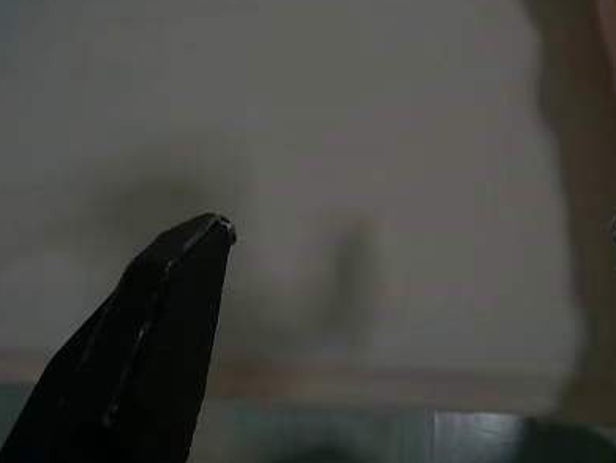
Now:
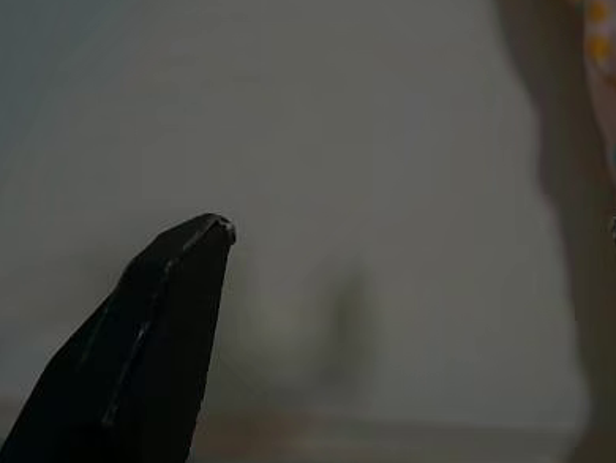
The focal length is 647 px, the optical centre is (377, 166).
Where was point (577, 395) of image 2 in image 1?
[573, 330]
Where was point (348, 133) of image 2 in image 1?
[339, 57]
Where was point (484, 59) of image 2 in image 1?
out of view
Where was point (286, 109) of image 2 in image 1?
[274, 32]
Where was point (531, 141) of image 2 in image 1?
[533, 67]
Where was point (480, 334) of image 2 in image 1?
[476, 267]
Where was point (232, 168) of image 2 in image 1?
[217, 94]
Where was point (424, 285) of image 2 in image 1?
[417, 217]
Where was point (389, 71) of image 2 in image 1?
out of view
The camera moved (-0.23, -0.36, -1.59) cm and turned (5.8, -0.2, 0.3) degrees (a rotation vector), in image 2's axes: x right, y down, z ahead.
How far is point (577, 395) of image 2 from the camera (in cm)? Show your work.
Same point in image 1: (573, 330)
Lens distortion: small
Without the rotation = (573, 330) rotated by (-5.8, 0.2, -0.3) degrees = (583, 401)
Disparity in x = 583 - 577 = 6 px, too small to triangulate
Depth ≈ 27.9 cm
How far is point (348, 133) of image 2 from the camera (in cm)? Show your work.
Same point in image 1: (339, 57)
Lens distortion: small
Without the rotation = (339, 57) rotated by (-5.8, 0.2, -0.3) degrees = (341, 124)
Disparity in y = 124 - 133 = -9 px, too small to triangulate
Depth ≈ 33.5 cm
